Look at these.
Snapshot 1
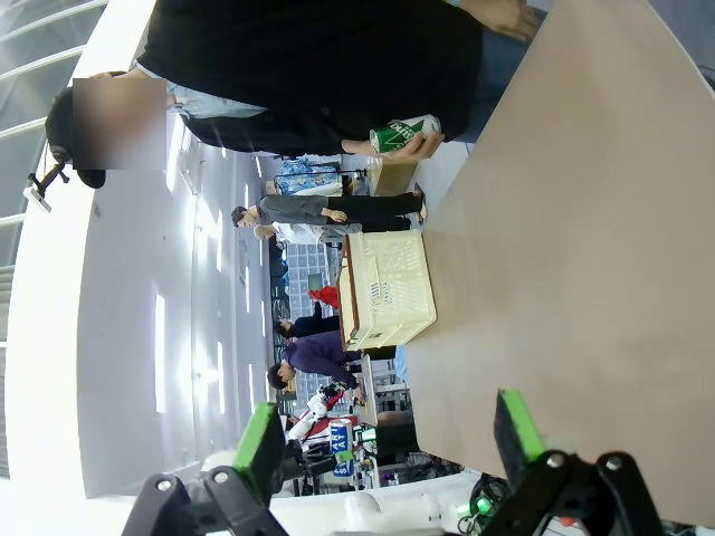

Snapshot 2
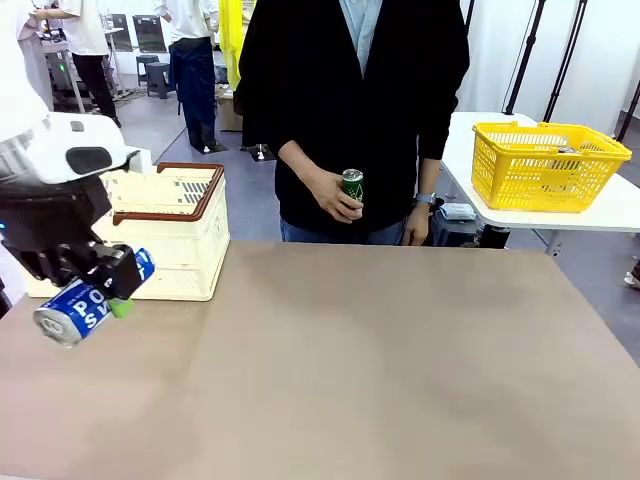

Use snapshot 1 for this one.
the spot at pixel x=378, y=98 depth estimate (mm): 670
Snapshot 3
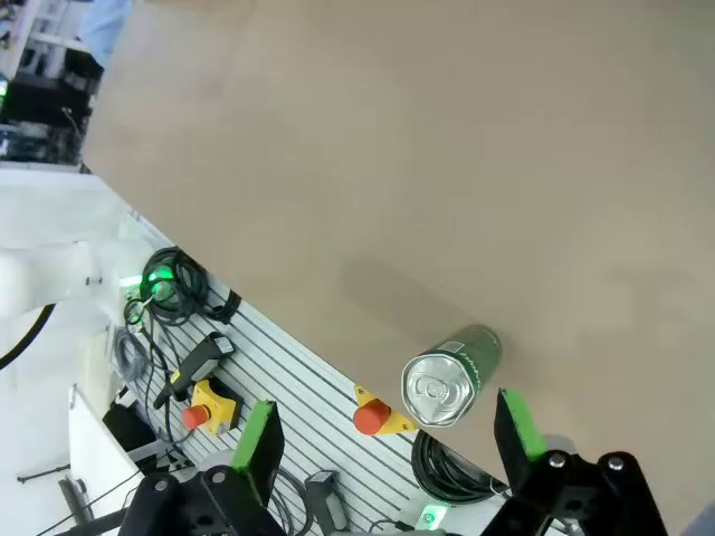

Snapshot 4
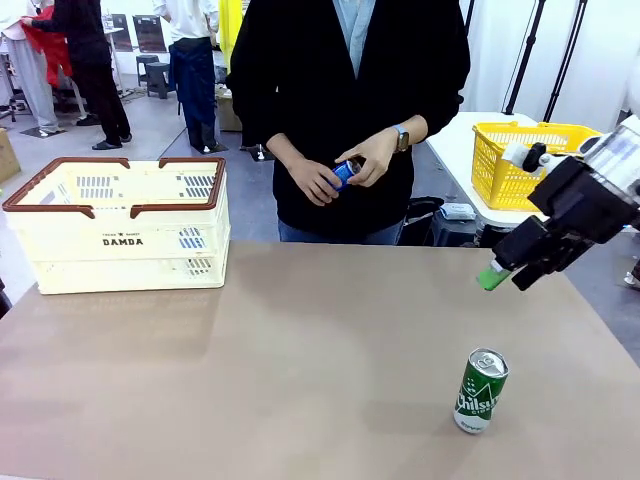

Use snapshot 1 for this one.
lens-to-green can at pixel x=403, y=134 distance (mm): 704
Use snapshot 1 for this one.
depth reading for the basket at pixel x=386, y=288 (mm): 914
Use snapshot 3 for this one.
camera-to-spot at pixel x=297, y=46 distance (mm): 408
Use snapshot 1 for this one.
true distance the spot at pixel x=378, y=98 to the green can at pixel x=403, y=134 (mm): 80
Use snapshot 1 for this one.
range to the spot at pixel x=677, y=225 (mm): 283
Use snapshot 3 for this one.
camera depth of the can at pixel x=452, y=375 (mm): 222
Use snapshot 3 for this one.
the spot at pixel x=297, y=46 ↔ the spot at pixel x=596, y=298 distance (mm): 405
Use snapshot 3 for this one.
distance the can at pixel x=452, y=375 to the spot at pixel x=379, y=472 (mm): 442
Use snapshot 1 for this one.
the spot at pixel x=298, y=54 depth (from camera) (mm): 587
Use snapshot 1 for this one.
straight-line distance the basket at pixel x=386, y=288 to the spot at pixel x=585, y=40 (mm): 665
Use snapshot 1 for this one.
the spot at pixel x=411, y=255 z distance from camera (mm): 955
